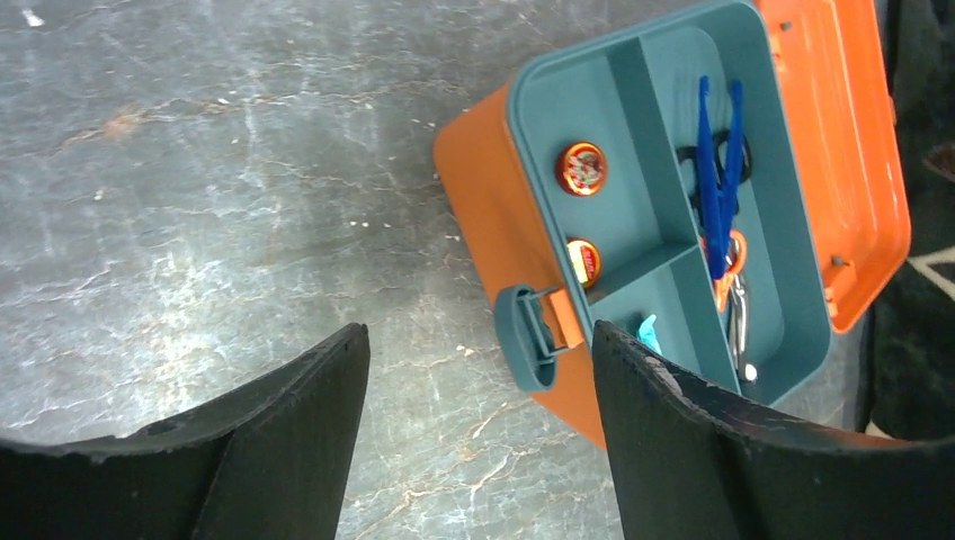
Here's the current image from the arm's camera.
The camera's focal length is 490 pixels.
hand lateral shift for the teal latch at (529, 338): Right: 2 cm.
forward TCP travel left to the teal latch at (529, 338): 3 cm.
